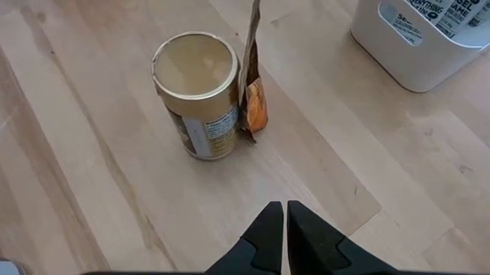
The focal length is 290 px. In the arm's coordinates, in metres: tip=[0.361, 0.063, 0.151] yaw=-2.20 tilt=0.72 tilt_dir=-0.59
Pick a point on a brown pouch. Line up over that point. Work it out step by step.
Brown pouch: at (252, 101)
Spot straight below the gripper: (273, 246)
Gap right in the picture ≈ -0.016 m
Gap up in the picture ≈ 0.107 m
Picture right, in the arm's axes = (cos(yaw), sin(yaw)) = (cos(-2.20), sin(-2.20)) = (-0.589, -0.808)
Picture up, in the arm's axes = (-sin(yaw), cos(yaw)) = (0.808, -0.589)
Move = gap right × picture right + gap up × picture up = -0.016 × (-0.589, -0.808) + 0.107 × (0.808, -0.589) = (0.096, -0.050) m
Target = tip + move = (0.361, 0.063) + (0.096, -0.050) = (0.457, 0.013) m
Length of the move = √(0.096² + (-0.050)²) = 0.108 m
Lined up to begin with (within 0.02 m)? 0.108 ≥ 0.02, so no
